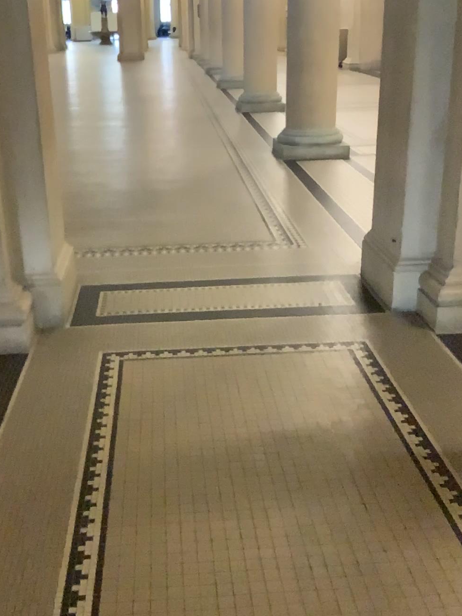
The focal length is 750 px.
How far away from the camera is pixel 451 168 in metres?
3.56

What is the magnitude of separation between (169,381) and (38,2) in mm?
1957

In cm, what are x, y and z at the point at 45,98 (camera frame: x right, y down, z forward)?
(-94, -106, 372)

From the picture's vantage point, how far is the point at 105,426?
111 inches

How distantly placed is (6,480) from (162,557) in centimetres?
66

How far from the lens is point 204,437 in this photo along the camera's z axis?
276 centimetres

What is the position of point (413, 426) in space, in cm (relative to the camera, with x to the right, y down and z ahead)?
(66, 43, 279)

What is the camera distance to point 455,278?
12.0 feet

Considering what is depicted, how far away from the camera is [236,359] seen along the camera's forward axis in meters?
3.37

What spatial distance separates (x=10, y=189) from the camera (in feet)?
11.3

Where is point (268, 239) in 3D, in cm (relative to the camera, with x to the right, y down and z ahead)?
(25, -45, 499)

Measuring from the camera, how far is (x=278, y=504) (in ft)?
7.83

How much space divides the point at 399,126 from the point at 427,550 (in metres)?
2.32

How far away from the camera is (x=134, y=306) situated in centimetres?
395

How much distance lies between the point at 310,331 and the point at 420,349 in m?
0.52

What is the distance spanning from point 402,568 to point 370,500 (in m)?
0.30

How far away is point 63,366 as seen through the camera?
332 centimetres
